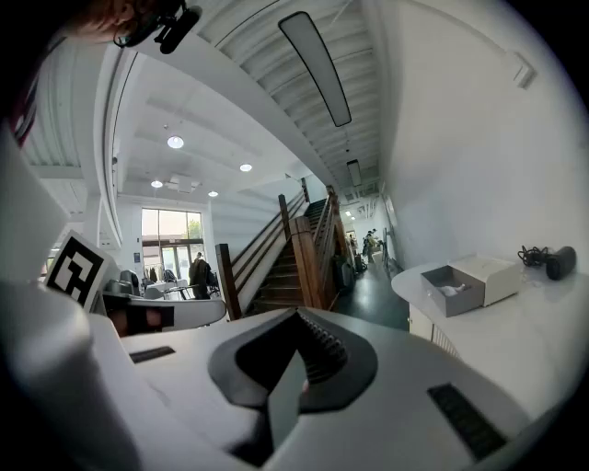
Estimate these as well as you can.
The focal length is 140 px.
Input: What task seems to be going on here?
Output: It isn't clear, but a gripper is being held near a white table with an open box on it, perhaps about to handle something there.
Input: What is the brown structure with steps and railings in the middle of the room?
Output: It is a wooden staircase.
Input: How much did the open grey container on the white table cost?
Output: The photo doesn't show its price, so I can't tell.
Input: Find the distance between the spot at pixel x=275, y=210 and the camera. Tell me briefly.
Output: Approximately 3.68m.
